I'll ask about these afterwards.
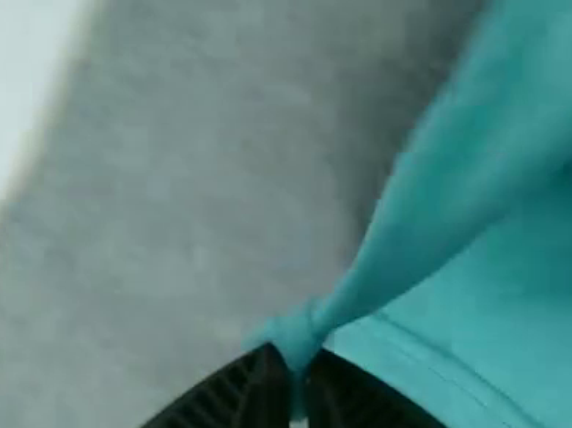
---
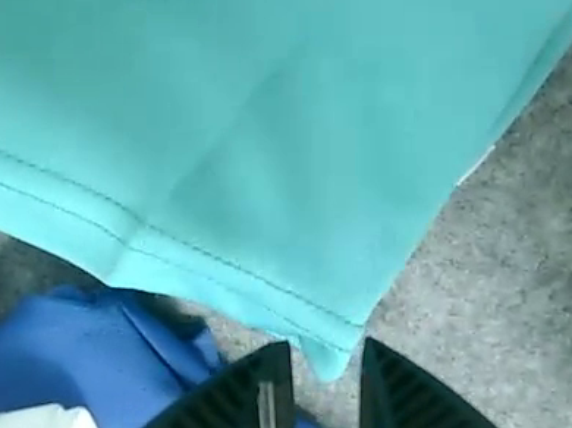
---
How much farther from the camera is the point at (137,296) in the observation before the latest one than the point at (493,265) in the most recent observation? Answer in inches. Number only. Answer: 4.3
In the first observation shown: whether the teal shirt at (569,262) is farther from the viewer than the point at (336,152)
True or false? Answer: false
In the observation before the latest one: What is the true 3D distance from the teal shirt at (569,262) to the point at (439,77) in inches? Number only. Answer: 2.9
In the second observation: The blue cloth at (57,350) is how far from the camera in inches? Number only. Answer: 5.8
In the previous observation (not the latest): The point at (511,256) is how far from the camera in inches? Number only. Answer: 7.4
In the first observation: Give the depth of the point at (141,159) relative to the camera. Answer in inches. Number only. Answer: 11.2
